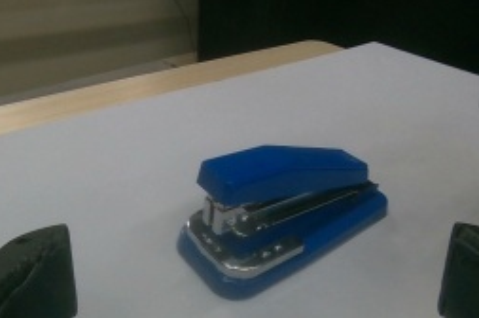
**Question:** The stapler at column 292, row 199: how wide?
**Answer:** It's about 7.0 centimeters across.

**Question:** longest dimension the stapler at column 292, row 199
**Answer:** Roughly 11.7 centimeters.

